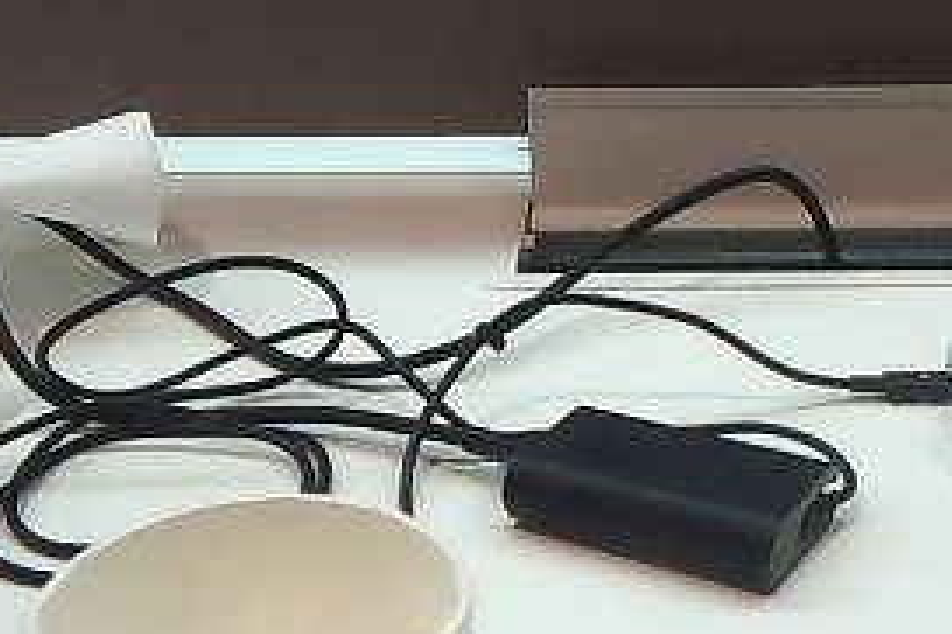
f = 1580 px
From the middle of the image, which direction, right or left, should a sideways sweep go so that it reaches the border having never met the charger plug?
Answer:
left
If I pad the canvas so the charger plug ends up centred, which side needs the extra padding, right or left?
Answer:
right
